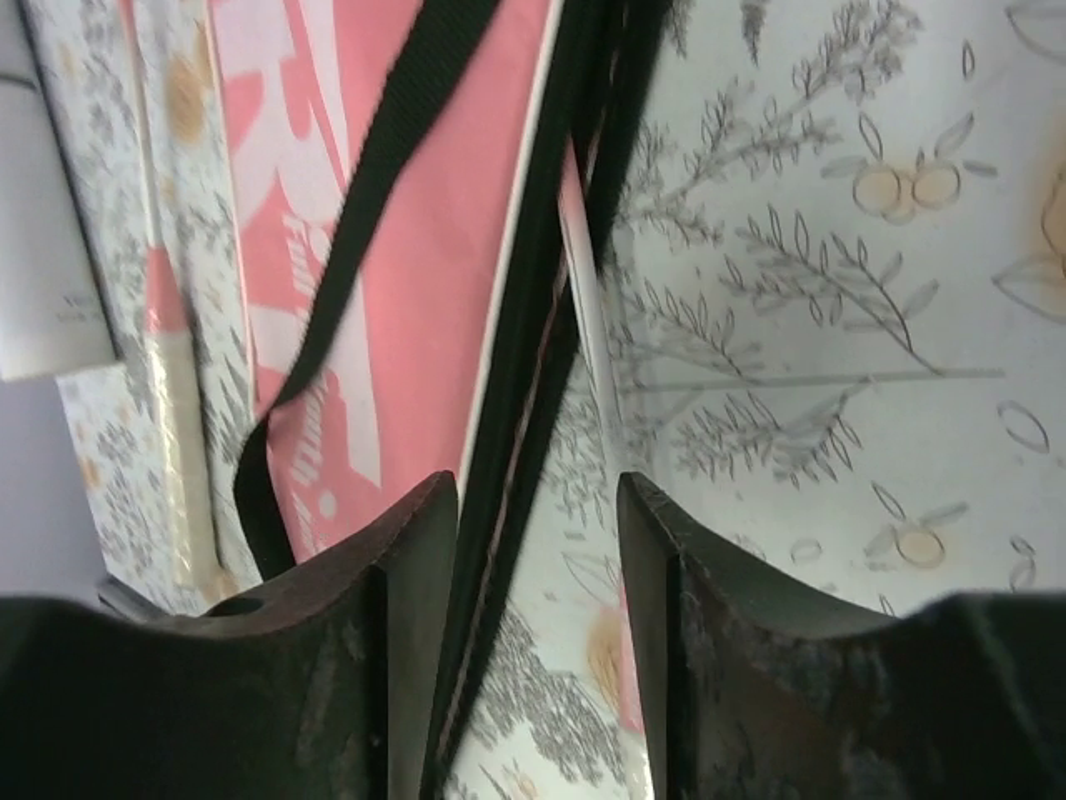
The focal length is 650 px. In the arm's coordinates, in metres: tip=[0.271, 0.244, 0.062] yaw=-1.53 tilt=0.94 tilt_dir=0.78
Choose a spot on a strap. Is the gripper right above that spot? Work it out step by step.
Strap: at (445, 34)
Spot straight below the gripper: (648, 447)
Offset right in the picture ≈ -0.053 m
Offset up in the picture ≈ 0.112 m
Picture right, in the arm's axes = (cos(yaw), sin(yaw)) = (cos(-1.53), sin(-1.53)) = (0.041, -0.999)
Picture up, in the arm's axes = (-sin(yaw), cos(yaw)) = (0.999, 0.041)
Move = offset right × picture right + offset up × picture up = -0.053 × (0.041, -0.999) + 0.112 × (0.999, 0.041) = (0.110, 0.058) m
Target = tip + move = (0.271, 0.244) + (0.110, 0.058) = (0.381, 0.302) m
Distance to move = √(0.110² + 0.058²) = 0.124 m
Lined up (within 0.02 m)? 0.124 ≥ 0.02, so no
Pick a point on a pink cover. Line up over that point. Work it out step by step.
Pink cover: at (302, 62)
Spot straight below the gripper: (648, 447)
Offset right in the picture ≈ -0.125 m
Offset up in the picture ≈ 0.118 m
Picture right, in the arm's axes = (cos(yaw), sin(yaw)) = (cos(-1.53), sin(-1.53)) = (0.041, -0.999)
Picture up, in the arm's axes = (-sin(yaw), cos(yaw)) = (0.999, 0.041)
Move = offset right × picture right + offset up × picture up = -0.125 × (0.041, -0.999) + 0.118 × (0.999, 0.041) = (0.113, 0.130) m
Target = tip + move = (0.271, 0.244) + (0.113, 0.130) = (0.384, 0.374) m
Distance to move = √(0.113² + 0.130²) = 0.172 m
Already lined up (within 0.02 m)? 0.172 ≥ 0.02, so no
